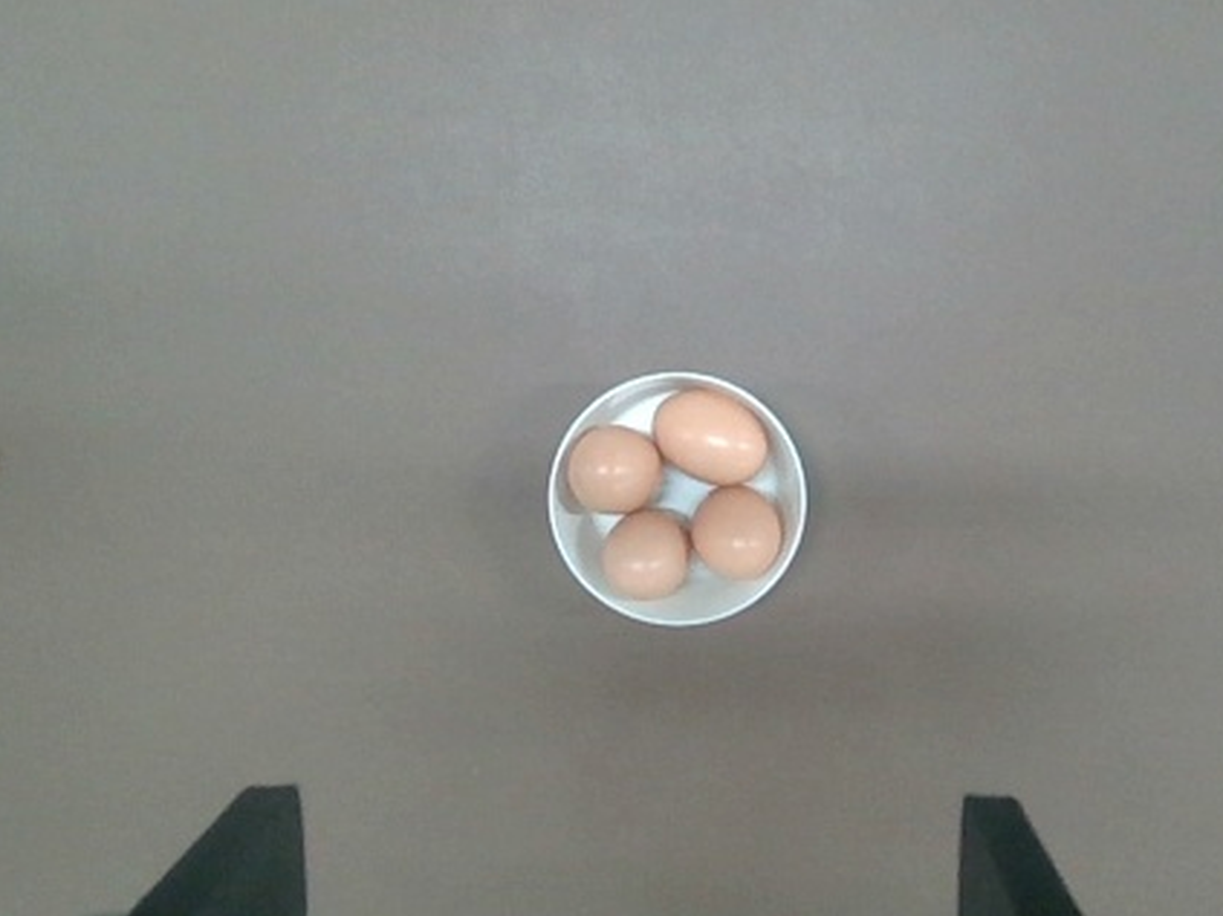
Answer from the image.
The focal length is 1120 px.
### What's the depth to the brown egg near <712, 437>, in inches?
20.4 inches.

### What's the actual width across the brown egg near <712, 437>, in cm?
5.4 centimetres.

